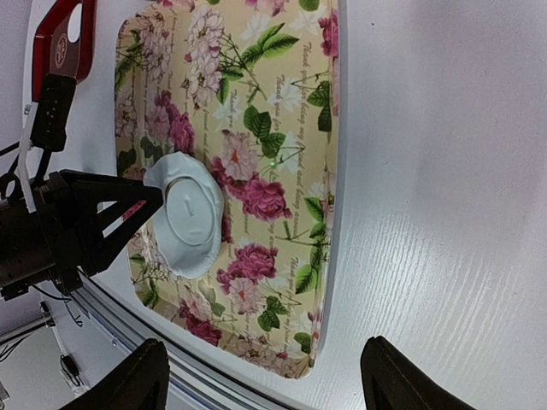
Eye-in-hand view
> quick check: point 156,55 or point 85,60 closer to cam?
point 156,55
> Please tell me whether point 271,136 or point 108,334 is farther from the camera.
point 108,334
> How far into the scene is point 171,172, counting from the camera?
22.7 cm
> From the camera's point of view, is point 447,322 more than 30 cm away?
no
